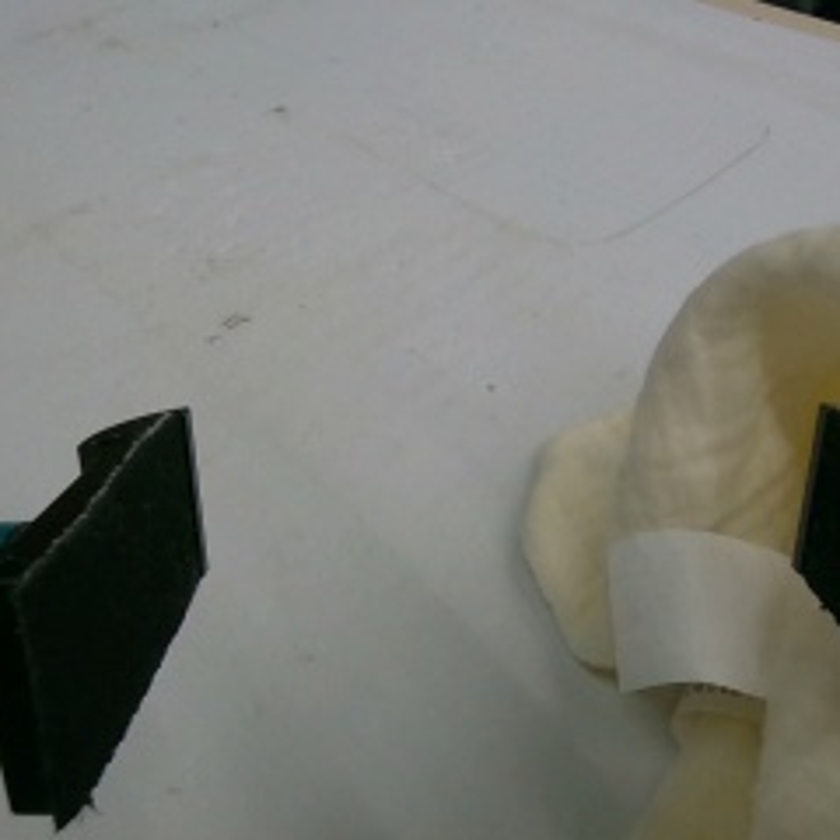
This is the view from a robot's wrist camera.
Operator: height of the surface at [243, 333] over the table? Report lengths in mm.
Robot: 0
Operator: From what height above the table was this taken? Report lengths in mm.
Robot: 151
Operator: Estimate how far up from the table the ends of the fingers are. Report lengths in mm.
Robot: 64
